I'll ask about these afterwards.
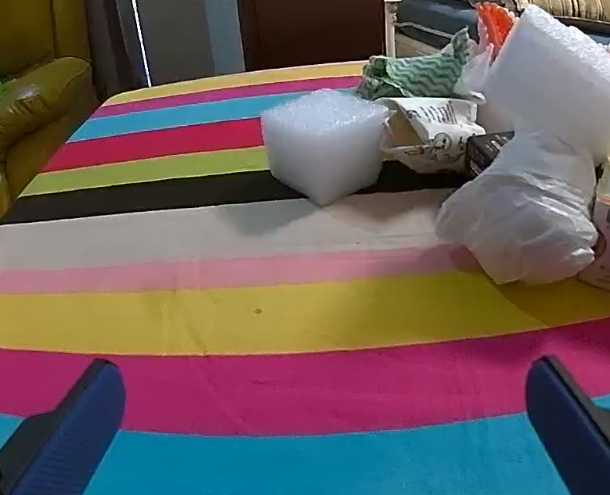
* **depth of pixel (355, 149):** 0.30m
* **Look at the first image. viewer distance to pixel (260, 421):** 0.19m
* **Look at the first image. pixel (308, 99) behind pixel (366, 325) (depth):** 0.10m
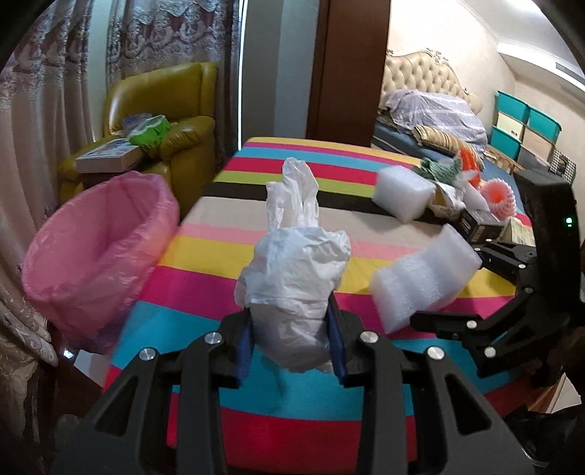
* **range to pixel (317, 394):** 0.12m
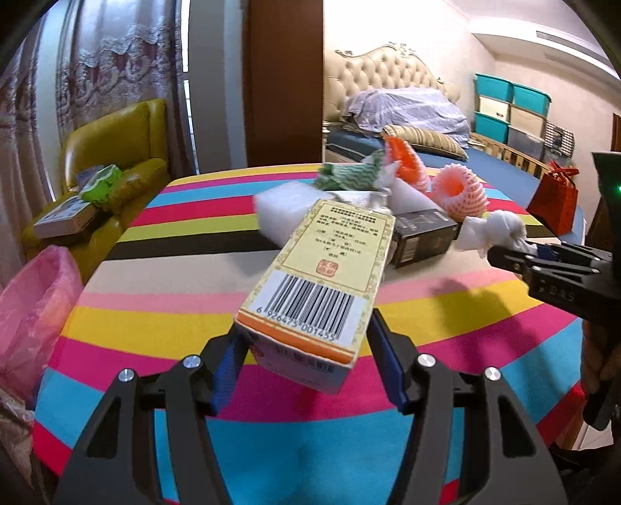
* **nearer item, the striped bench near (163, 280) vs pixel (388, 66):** the striped bench near (163, 280)
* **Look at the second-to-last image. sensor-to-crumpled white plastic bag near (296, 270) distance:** 0.10m
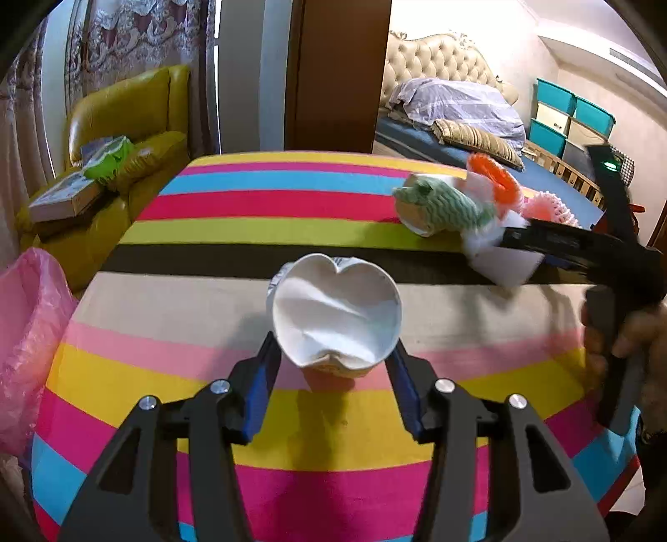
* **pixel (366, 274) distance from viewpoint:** 0.11m
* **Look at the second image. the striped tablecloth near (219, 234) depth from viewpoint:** 0.23m
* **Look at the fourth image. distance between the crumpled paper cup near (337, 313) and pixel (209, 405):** 0.06m
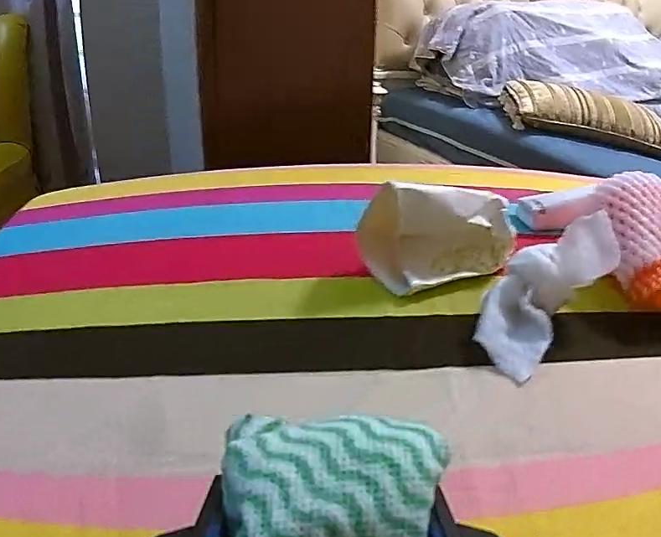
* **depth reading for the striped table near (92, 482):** 0.17m
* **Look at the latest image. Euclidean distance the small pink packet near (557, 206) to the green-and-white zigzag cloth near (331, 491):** 0.34m
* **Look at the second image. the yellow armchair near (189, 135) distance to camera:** 0.81m
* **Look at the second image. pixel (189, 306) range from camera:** 0.16m
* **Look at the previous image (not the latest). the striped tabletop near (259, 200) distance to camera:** 0.28m
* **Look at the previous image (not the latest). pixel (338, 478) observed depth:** 0.10m
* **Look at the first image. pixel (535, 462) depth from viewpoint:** 0.15m
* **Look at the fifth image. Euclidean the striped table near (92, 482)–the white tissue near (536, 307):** 0.23m
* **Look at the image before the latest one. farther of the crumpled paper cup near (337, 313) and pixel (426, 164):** pixel (426, 164)
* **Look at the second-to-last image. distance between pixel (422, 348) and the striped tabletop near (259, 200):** 0.23m
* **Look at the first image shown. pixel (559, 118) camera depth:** 0.21m
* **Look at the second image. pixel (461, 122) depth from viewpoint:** 1.39m
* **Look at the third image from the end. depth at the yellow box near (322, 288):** 0.10m
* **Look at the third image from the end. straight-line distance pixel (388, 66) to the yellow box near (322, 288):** 2.48m
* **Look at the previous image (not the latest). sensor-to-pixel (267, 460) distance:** 0.10m
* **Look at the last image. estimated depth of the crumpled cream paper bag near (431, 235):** 0.29m
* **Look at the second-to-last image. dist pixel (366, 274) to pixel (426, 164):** 0.41m
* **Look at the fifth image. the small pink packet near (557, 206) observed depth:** 0.37m
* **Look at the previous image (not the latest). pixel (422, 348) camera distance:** 0.16m
